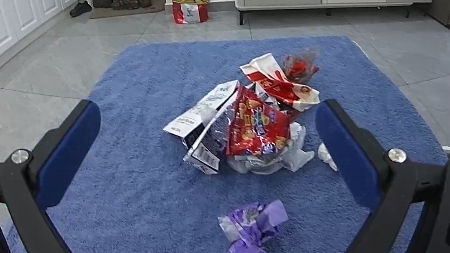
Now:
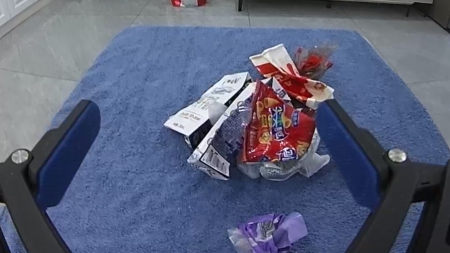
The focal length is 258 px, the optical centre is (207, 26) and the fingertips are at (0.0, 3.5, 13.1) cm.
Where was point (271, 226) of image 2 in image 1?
[254, 212]
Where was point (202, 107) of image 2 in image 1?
[196, 113]
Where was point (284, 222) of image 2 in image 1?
[266, 208]
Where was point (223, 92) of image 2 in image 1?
[215, 99]
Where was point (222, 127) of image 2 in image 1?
[212, 127]
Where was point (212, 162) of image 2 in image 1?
[202, 158]
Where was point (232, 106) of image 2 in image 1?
[222, 110]
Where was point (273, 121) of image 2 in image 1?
[254, 119]
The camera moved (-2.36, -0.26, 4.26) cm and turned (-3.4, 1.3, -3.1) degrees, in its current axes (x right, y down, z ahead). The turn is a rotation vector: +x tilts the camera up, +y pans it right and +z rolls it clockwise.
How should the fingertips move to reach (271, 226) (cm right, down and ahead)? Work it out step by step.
In image 1: (254, 212)
Lens distortion: too large to triangulate
Estimated depth ≈ 17.2 cm
Right of the camera ≈ 5.6 cm
Down from the camera ≈ 17.7 cm
From the fingertips = (right, down, depth) - fingertips = (5.6, 17.7, 17.2) - (0.0, 3.5, 13.1) = (5.6, 14.2, 4.1) cm
Is that point where the fingertips would close? no
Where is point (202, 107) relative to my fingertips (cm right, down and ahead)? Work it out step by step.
In image 1: (196, 113)
Lens distortion: small
Corrected for the turn = (196, 113) rotated by (3.4, -1.3, 3.1) degrees = (186, 96)
Disparity in x = 186 - 202 = -16 px
Pixels from centre = 186 - 207 = -21 px
Depth = (focal length * move right - pixels from centre * move ahead) / disparity = (258 * (-2.36) - (-21) * 4.26) / (-16) = (-608.88 - (-89.46)) / (-16) = -519.42 / (-16) = 32.5 cm
Right of the camera ≈ -0.7 cm
Down from the camera ≈ 10.6 cm
From the fingertips = (right, down, depth) - fingertips = (-0.7, 10.6, 32.5) - (0.0, 3.5, 13.1) = (-0.7, 7.1, 19.4) cm
Is that point where the fingertips would close? no
